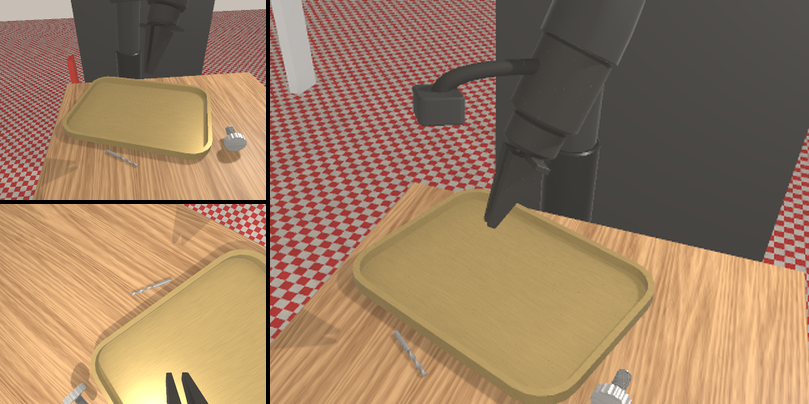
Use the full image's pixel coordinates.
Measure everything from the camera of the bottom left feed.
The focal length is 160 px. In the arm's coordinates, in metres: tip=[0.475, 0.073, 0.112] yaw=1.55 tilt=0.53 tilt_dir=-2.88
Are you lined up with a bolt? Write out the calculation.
Bolt: at (76, 395)
Going straight down, the gripper lands at: (169, 344)
Error right in the picture ≈ -0.144 m
Error up in the picture ≈ -0.072 m
Picture right, in the arm's axes = (cos(yaw), sin(yaw)) = (cos(1.55), sin(1.55)) = (0.021, 1.000)
Picture up, in the arm's axes = (-sin(yaw), cos(yaw)) = (-1.000, 0.021)
Move = error right * picture right + error up * picture up = -0.144 * (0.021, 1.000) + (-0.072) * (-1.000, 0.021) = (0.069, -0.146) m
Goal = tip + move = (0.475, 0.073) + (0.069, -0.146) = (0.544, -0.073) m
Distance to move = sqrt(0.069^2 + (-0.146)^2) = 0.161 m
Lined up (within 0.02 m)? 0.161 >= 0.02, so no
